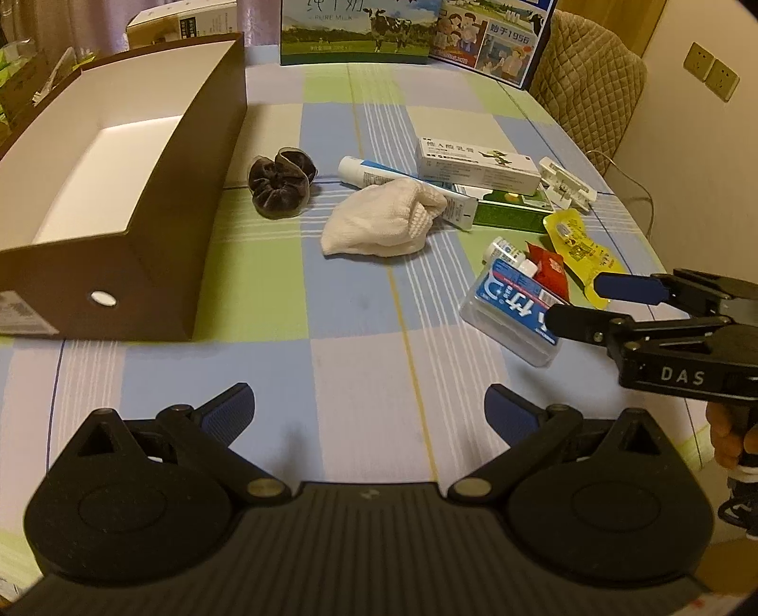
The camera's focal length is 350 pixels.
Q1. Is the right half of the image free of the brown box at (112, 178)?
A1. Yes.

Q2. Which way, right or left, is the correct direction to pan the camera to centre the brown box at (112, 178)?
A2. Left.

